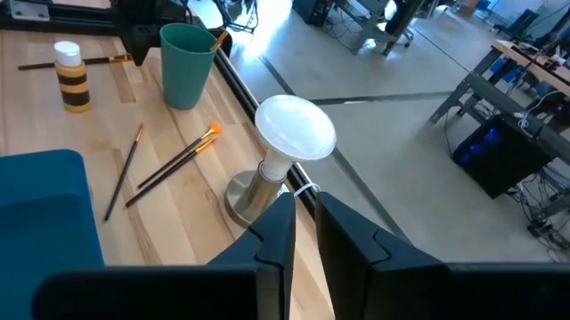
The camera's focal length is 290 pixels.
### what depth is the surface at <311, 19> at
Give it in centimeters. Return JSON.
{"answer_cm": 336.1}

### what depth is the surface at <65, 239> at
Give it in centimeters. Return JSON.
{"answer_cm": 31.1}

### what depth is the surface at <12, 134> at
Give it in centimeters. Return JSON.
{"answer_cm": 37.1}

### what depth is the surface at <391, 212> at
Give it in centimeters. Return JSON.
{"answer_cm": 177.7}

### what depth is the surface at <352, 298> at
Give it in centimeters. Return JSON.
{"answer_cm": 6.9}

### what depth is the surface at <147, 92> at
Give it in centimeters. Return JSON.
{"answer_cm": 50.8}

